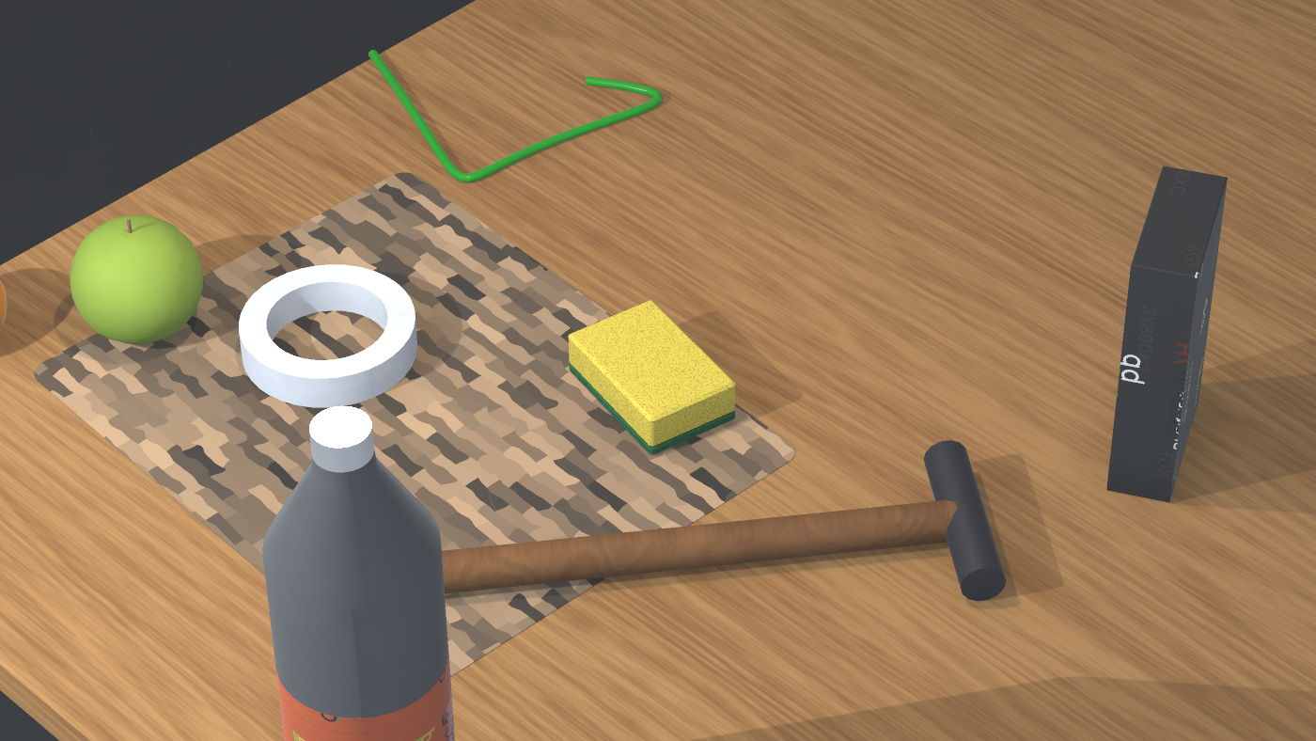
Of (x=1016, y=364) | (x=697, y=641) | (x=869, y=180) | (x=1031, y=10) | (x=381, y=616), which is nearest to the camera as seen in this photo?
(x=381, y=616)

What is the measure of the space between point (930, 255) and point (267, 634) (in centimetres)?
52.7

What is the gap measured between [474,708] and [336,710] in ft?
0.742

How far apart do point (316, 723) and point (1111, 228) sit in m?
0.754

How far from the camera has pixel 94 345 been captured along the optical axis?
214.3 centimetres

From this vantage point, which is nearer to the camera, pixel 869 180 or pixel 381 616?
pixel 381 616

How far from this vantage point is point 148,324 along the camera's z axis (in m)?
2.105

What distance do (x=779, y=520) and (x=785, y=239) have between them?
0.295 meters

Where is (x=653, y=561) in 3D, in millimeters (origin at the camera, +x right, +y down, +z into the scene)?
(-2, 111, 1969)

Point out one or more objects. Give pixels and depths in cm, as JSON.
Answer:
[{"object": "sponge", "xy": [651, 377], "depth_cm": 207.0}, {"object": "hammer", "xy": [759, 540], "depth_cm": 197.4}]

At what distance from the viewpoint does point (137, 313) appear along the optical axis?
6.883 feet

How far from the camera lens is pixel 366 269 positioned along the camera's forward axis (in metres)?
2.160

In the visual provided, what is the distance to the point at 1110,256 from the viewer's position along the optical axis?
2203 mm

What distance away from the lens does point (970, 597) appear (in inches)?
77.26

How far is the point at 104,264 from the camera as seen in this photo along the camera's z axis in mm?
2095

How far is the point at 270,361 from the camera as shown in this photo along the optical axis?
209.3cm

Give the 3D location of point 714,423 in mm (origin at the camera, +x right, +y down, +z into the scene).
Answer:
(35, 33, 2076)

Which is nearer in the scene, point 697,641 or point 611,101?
point 697,641
